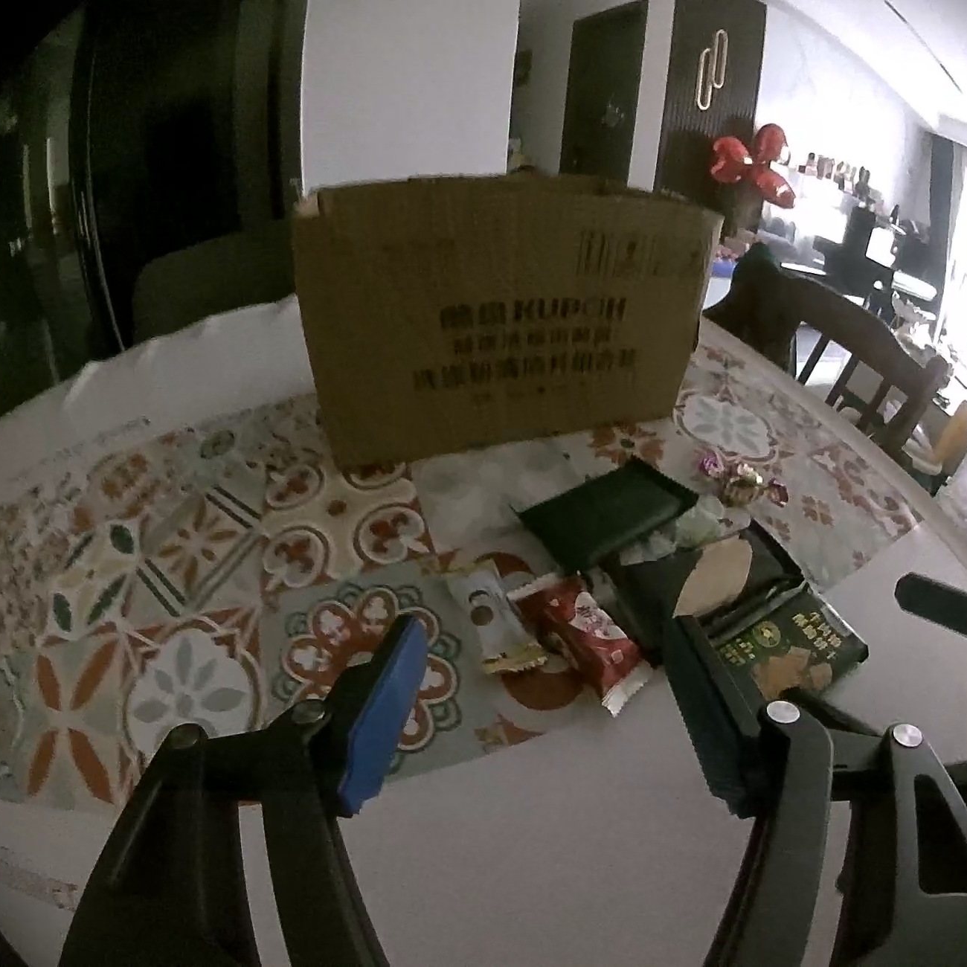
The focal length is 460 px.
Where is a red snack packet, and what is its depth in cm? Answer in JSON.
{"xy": [559, 609], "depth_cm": 17.7}
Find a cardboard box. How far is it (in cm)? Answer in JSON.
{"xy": [518, 307], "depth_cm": 21.6}
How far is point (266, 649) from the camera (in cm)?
16.8
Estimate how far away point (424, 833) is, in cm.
12.4
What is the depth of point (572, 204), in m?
0.183
